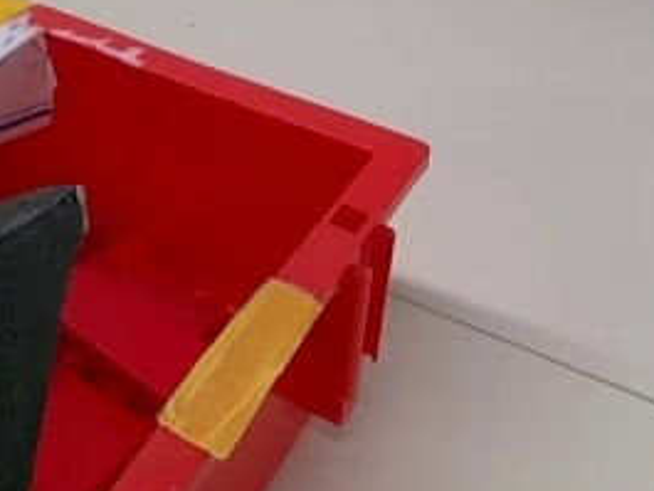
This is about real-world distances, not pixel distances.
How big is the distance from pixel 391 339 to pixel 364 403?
0.03 metres

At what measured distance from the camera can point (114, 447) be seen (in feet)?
0.82

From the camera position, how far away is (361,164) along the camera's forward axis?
0.846 ft

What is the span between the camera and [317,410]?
289 millimetres

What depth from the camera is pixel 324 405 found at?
286 mm

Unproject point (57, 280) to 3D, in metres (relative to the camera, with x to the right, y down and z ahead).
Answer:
(-0.027, 0.003, 0.097)

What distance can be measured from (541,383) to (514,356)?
0.040 feet

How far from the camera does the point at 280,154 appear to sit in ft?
0.88

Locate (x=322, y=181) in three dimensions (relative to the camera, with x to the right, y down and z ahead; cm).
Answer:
(-0.1, -1.8, 26.6)

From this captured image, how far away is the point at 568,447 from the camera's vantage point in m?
0.30

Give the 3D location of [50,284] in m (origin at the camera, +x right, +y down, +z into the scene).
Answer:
(-0.026, 0.004, 0.094)

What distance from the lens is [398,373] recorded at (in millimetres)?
308

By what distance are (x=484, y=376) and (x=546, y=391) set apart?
1.9 cm

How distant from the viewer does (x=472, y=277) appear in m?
0.34

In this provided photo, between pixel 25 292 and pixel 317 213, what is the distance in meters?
0.19

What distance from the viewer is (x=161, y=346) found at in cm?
27.0

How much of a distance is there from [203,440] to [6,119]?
0.412ft
